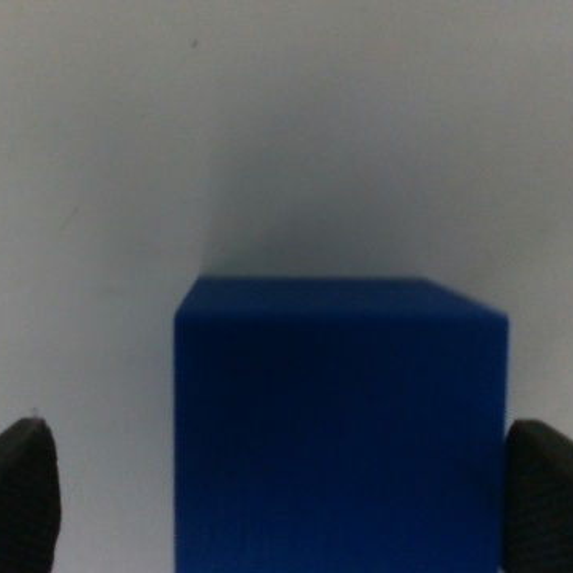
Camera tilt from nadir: 6 deg
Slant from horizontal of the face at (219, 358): 1 deg
